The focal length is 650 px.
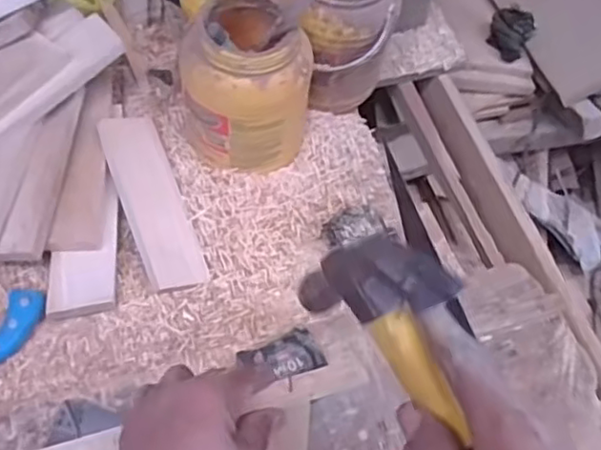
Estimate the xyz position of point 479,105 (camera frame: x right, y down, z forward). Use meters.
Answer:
(0.344, -0.231, 1.270)

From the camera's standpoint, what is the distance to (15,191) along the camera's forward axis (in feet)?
2.395

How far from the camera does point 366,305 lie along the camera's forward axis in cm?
38.6

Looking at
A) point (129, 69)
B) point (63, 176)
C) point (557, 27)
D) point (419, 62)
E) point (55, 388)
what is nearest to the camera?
point (55, 388)

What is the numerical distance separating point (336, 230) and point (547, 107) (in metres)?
0.652

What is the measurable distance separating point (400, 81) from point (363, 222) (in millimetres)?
295

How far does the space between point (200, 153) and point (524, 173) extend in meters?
0.805

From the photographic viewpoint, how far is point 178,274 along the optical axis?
0.776 metres

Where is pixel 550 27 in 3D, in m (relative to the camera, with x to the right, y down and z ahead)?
(0.463, -0.367, 1.221)

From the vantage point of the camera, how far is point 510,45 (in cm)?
121.6

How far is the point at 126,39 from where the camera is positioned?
91.7cm

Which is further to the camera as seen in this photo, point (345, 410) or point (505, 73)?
point (505, 73)

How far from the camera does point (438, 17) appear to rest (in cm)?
105.2

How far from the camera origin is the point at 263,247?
0.831 meters

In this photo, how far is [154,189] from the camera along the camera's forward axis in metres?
0.813

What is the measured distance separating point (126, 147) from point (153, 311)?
0.212 metres

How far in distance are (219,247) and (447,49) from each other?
1.640ft

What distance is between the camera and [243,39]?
0.844 metres

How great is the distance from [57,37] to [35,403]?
43.1 centimetres

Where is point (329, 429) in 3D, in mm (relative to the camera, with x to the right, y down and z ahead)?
(31, 217, 701)

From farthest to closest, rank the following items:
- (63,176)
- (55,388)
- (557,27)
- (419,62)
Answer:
(557,27)
(419,62)
(63,176)
(55,388)

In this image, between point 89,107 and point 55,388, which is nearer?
point 55,388
